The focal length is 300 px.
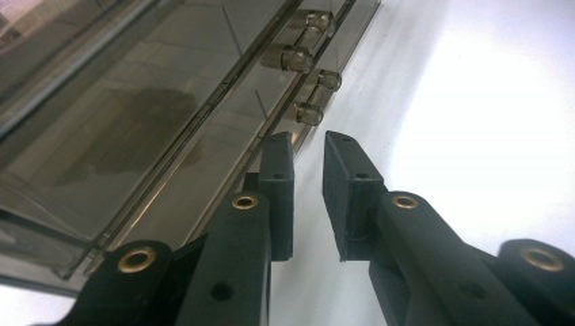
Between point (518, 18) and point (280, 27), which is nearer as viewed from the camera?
point (280, 27)

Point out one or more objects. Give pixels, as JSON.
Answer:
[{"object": "small clear knobs", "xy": [331, 80]}]

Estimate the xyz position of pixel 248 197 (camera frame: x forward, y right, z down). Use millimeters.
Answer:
(70, -9, 8)

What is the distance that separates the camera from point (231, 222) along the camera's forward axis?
6.2 centimetres

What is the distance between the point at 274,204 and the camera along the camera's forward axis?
74 millimetres

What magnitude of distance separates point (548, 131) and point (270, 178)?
0.482ft

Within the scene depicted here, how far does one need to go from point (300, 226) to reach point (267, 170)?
69mm

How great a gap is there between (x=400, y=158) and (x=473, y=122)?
0.142ft

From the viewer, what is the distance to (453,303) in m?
0.044

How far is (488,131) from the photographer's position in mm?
147

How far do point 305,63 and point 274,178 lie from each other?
0.217ft

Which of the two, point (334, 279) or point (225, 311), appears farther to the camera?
point (334, 279)

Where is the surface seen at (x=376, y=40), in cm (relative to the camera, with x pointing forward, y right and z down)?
(19.9, 6.0, -8.4)

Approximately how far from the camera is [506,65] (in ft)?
0.545

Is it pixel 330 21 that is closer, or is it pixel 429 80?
pixel 330 21

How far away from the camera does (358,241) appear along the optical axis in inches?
3.01

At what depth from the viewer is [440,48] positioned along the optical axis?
18.4cm

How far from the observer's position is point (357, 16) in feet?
0.605
